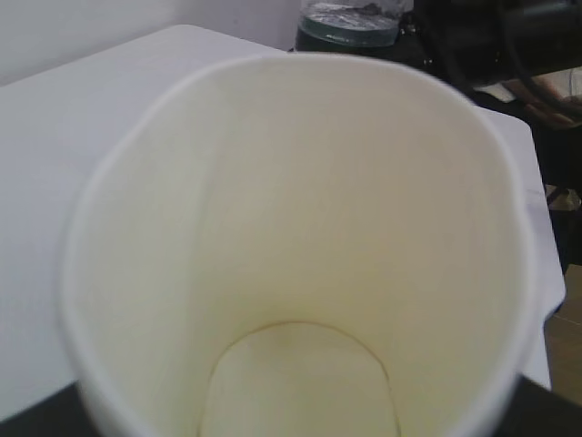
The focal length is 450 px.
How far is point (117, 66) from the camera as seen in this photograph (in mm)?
602

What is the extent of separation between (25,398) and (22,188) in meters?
0.193

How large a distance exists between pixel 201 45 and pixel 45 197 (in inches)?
17.33

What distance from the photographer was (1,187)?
1.198 feet

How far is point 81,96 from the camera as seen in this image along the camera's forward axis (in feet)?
1.688

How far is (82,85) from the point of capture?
0.539 meters

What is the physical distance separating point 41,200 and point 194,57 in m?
0.387

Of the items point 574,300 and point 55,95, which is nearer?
point 55,95

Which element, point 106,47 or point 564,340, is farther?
point 564,340

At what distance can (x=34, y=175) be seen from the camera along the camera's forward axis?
38.3 cm

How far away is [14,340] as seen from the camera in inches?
10.14

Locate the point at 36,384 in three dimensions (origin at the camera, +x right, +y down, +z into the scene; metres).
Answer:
(-0.134, 0.096, 0.239)

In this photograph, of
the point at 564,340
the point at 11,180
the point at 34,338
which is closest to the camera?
the point at 34,338

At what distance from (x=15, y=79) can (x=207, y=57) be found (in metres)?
0.263

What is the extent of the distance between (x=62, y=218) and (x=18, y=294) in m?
0.077

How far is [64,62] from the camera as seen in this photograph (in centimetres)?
57.9

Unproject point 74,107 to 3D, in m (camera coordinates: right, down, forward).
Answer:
(-0.235, -0.104, 0.490)

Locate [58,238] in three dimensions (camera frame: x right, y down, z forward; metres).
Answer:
(-0.169, 0.025, 0.328)

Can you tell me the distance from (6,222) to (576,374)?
131.9cm

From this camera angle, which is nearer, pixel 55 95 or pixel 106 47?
pixel 55 95

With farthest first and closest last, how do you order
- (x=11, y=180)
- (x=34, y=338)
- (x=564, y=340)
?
(x=564, y=340), (x=11, y=180), (x=34, y=338)

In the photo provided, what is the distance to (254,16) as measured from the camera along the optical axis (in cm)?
97.3

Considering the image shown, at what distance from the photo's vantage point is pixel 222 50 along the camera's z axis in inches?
28.35
